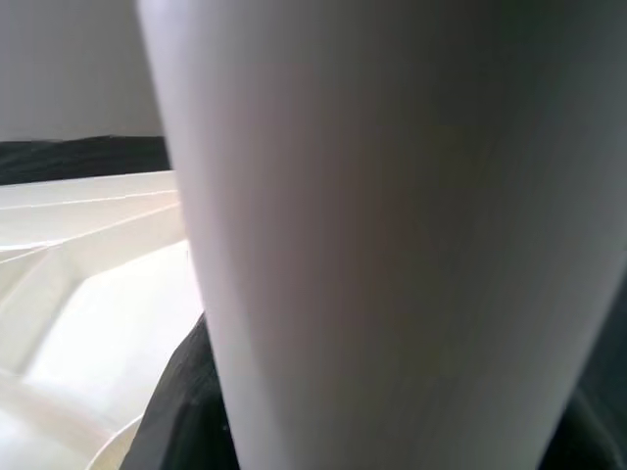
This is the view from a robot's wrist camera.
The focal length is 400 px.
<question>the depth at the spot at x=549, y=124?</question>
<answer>Its depth is about 4 centimeters.</answer>
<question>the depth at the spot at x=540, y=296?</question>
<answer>Its depth is about 5 centimeters.</answer>
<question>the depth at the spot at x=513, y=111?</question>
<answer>Its depth is about 4 centimeters.</answer>
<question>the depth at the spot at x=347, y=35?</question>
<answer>Its depth is about 4 centimeters.</answer>
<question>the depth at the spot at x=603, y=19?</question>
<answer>Its depth is about 4 centimeters.</answer>
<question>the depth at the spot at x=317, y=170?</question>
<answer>Its depth is about 4 centimeters.</answer>
